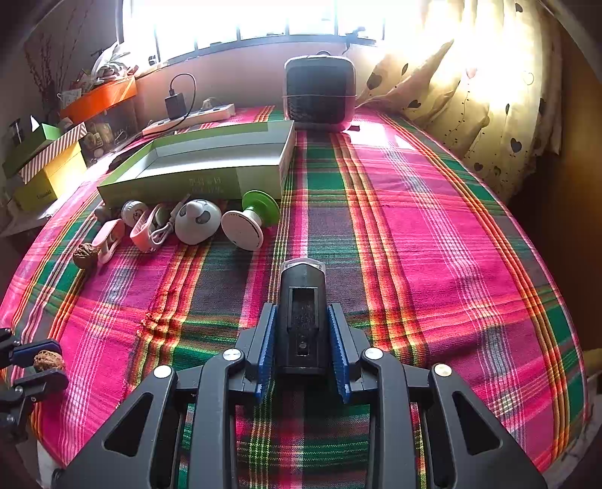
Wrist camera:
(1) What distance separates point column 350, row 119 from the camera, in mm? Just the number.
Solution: 318
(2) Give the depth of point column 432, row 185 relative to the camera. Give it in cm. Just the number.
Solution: 22.8
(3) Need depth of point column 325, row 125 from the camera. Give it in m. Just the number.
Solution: 0.329
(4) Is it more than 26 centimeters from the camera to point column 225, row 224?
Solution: No.
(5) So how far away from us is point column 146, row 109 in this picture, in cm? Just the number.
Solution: 54.5
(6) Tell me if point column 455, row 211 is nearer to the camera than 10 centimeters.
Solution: No.
